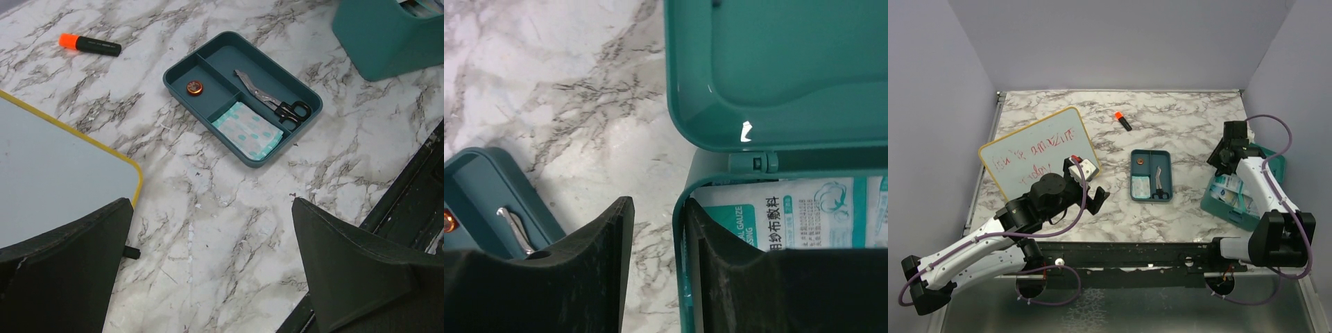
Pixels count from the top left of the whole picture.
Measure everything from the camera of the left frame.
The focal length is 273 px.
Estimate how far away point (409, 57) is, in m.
0.412
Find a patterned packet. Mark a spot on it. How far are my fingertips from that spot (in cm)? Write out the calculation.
Where the fingertips would meet: pixel (211, 204), depth ≈ 14.9 cm
Patterned packet: pixel (247, 130), depth ≈ 41.0 cm
Forward = object depth - fingertip depth = 41.0 - 14.9 = 26.1 cm
Right of the fingertips ≈ 4.2 cm
Down from the fingertips ≈ -7.8 cm
Straight-line distance = √(forward² + right² + down²) = √(26.1² + 4.2² + (-7.8)²) = 27.6 cm
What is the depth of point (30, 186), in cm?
26.2
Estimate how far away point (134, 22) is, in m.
0.504
